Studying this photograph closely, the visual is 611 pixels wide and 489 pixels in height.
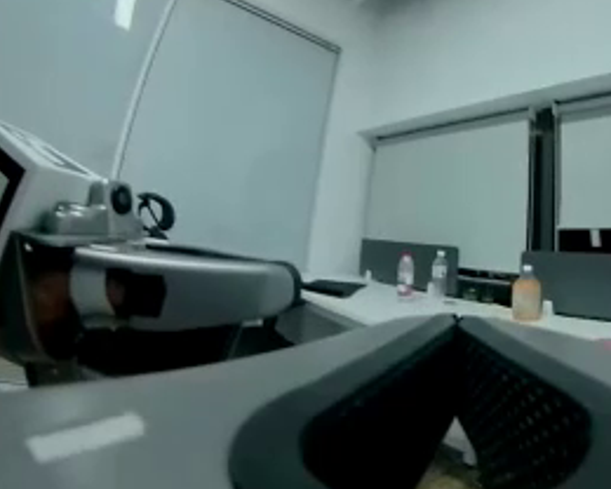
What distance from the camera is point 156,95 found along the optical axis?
193.0cm

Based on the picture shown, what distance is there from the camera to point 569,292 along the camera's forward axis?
1.091 meters

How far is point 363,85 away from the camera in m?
2.478

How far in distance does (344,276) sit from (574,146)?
157.0 centimetres

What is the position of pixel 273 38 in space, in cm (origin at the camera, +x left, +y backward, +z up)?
(28.7, -214.7, 128.3)

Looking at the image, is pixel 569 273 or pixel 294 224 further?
pixel 294 224

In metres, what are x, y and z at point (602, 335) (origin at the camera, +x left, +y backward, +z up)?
(-0.858, -0.858, -0.347)

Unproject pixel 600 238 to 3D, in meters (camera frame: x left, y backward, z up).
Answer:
(-1.207, -1.168, -0.049)

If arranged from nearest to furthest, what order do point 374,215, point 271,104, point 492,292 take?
point 492,292 < point 271,104 < point 374,215

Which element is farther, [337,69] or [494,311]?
[337,69]

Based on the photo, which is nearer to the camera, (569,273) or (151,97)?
(569,273)

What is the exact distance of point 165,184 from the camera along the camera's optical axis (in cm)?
201.4

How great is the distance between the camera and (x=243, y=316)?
17.7 cm

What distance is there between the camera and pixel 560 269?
1122 mm

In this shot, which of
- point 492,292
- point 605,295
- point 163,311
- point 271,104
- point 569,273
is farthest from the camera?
point 271,104

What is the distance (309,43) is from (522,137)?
160.4 cm

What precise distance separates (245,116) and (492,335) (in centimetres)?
223.4

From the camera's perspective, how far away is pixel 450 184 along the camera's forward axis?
189.0 cm

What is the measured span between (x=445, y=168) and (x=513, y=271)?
74.2cm

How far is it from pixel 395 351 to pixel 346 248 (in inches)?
96.64

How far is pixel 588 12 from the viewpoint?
0.981 meters

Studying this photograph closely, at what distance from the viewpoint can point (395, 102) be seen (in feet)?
7.083

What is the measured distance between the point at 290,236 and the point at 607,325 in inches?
71.55
